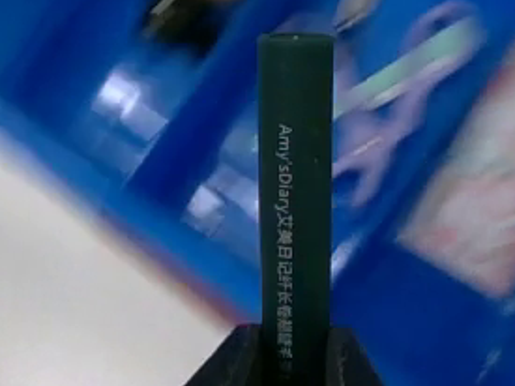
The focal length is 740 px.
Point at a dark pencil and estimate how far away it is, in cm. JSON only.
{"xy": [293, 60], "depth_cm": 11.6}
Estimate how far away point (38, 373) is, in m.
0.34
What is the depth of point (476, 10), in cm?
31.5
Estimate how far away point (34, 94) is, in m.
0.33
